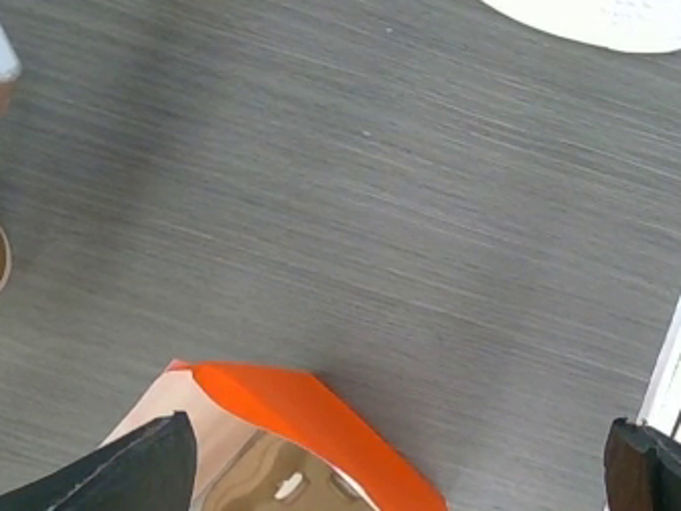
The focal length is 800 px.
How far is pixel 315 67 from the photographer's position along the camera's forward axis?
0.49 meters

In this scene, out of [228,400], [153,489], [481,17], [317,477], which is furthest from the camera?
[481,17]

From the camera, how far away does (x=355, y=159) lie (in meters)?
0.48

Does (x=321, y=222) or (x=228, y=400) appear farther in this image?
(x=321, y=222)

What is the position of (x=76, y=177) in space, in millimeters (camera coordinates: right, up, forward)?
(-154, 44, 489)

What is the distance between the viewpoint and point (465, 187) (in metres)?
0.48

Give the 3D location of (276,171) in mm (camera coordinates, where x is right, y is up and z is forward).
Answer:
(-37, 49, 484)

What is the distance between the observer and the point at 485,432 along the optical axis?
0.46m

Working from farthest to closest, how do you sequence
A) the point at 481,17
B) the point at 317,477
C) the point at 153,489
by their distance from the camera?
the point at 481,17 > the point at 317,477 > the point at 153,489

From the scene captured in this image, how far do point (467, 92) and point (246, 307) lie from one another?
0.603 feet

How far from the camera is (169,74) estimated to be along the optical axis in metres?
0.49

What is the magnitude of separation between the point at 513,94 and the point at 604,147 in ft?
0.21

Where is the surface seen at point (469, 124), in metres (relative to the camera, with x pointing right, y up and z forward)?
(0.078, 0.078, 0.482)

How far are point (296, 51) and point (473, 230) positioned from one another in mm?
149

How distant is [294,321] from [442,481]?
0.420 ft

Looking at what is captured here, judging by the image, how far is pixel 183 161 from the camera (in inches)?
19.18

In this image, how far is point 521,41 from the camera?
1.598 feet

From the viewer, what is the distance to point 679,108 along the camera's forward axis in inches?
18.75

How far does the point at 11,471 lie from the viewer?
467mm

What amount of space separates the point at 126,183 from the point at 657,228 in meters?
0.32

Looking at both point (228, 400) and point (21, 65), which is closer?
point (228, 400)

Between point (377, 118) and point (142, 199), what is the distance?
147 millimetres

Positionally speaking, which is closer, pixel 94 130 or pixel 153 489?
pixel 153 489
